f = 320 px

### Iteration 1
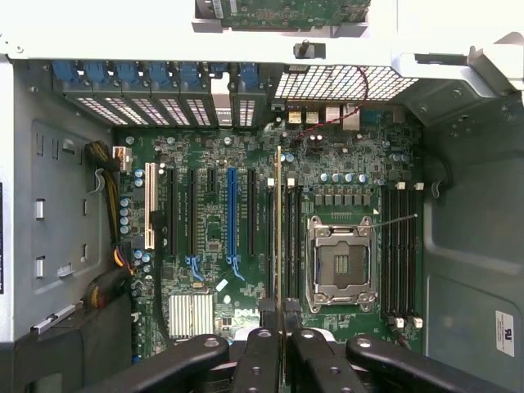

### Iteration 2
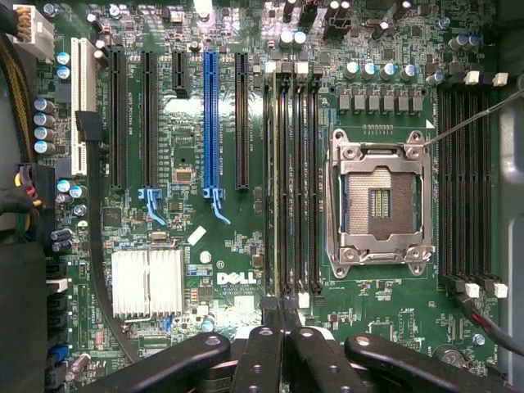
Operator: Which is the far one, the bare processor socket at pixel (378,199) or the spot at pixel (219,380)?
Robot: The bare processor socket at pixel (378,199)
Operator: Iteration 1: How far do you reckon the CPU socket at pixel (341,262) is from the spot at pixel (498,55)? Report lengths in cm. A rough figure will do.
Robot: 22 cm

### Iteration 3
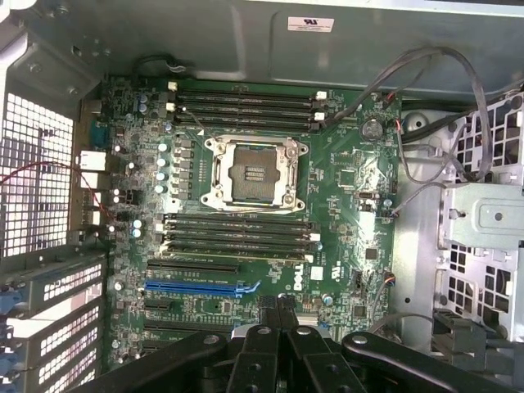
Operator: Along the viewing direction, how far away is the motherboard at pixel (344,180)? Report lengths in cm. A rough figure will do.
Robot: 32 cm
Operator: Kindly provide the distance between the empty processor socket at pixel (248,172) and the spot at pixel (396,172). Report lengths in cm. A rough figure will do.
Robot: 15 cm
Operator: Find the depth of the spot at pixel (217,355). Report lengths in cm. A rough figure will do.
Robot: 9 cm
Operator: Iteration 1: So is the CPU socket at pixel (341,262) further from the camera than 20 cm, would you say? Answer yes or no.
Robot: Yes
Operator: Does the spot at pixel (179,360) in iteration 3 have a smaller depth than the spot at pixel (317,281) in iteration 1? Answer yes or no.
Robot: Yes
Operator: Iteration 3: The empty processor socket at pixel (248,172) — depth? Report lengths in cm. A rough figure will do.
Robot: 32 cm
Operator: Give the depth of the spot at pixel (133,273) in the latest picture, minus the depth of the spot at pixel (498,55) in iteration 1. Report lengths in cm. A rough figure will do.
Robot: 12 cm
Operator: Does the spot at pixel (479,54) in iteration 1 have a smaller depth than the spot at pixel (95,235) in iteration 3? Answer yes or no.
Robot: Yes
